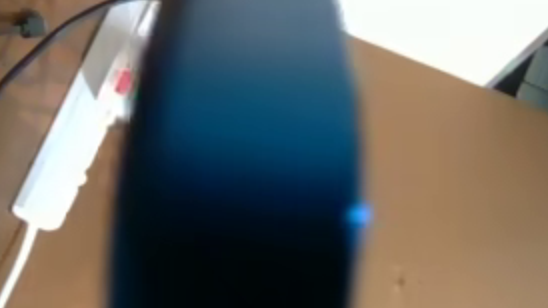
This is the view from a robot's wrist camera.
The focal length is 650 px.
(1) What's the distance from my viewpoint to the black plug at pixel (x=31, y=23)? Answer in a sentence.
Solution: The distance from the camera to the black plug at pixel (x=31, y=23) is 15.3in.
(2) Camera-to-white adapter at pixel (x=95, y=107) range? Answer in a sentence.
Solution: The z-distance from the camera to the white adapter at pixel (x=95, y=107) is 19.1in.
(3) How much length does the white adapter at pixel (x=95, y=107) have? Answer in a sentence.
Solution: The longest side of the white adapter at pixel (x=95, y=107) is approximately 7.3in.
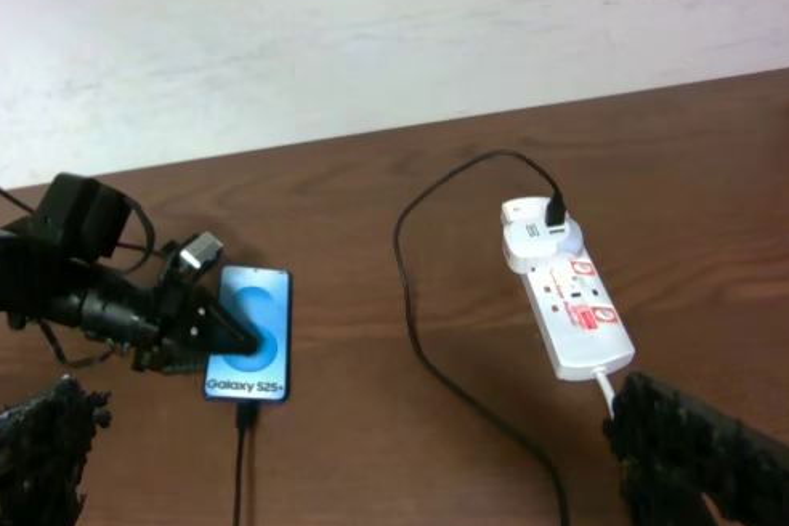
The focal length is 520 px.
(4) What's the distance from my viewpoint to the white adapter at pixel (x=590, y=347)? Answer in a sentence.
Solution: The distance from the camera to the white adapter at pixel (x=590, y=347) is 16.8in.
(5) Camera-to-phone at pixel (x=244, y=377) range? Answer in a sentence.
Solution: The z-distance from the camera to the phone at pixel (x=244, y=377) is 19.1in.
